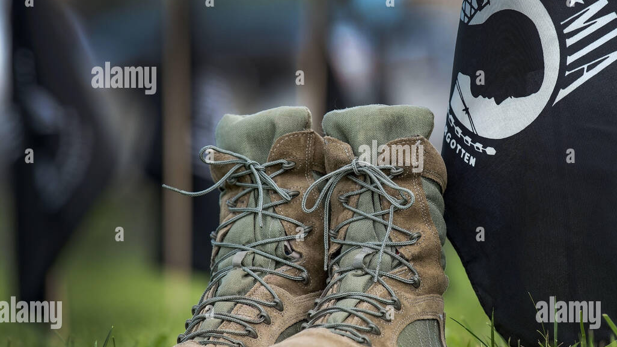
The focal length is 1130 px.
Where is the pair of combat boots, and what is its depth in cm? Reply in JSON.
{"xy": [317, 252], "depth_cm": 109.4}
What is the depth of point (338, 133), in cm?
108.6
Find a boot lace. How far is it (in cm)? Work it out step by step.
Location: (242, 249)
Edges: (228, 346), (257, 163)
Apparent size = sqrt((257 - 228)**2 + (346 - 163)**2) = 185 px
True size ~ 17.5 cm
Depth = focal length * true size / apparent size = 1130 * 17.5 / 185 = 106.9 cm
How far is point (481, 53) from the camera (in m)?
1.079
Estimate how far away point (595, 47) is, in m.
1.032
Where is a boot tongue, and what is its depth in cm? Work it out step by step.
Location: (248, 226)
Edges: (216, 326), (266, 110)
Apparent size = sqrt((266 - 216)**2 + (326 - 110)**2) = 222 px
True size ~ 21.5 cm
Depth = focal length * true size / apparent size = 1130 * 21.5 / 222 = 109.4 cm
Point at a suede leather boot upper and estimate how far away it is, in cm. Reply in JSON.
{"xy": [252, 248], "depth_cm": 107.5}
